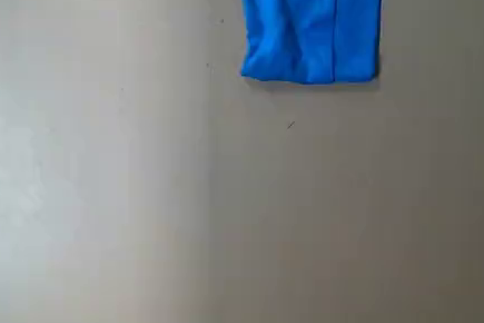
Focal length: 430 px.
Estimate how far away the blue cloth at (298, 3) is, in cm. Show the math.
Physical size ≈ 16.7 cm
Opposite edges: (244, 6), (379, 1)
Size in pixels = √((379 - 244)² + (6 - 1)²) = 135 px
Depth = focal length · physical size / size in pixels = 430 · 16.7 / 135 = 53.2 cm
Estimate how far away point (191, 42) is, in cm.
54.7
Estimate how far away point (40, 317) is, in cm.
64.7
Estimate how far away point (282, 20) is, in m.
0.523
